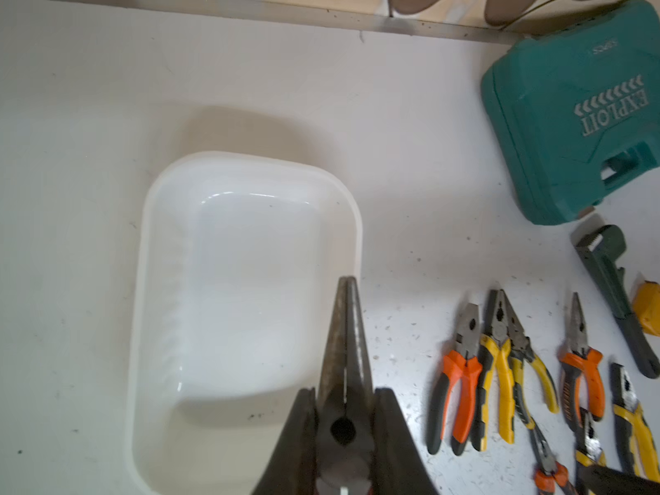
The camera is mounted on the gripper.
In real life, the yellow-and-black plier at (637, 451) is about 134 millimetres long.
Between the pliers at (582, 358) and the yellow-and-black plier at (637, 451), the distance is 161 millimetres.
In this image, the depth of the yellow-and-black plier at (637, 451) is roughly 379 millimetres.
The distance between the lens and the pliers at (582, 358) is 357 millimetres.
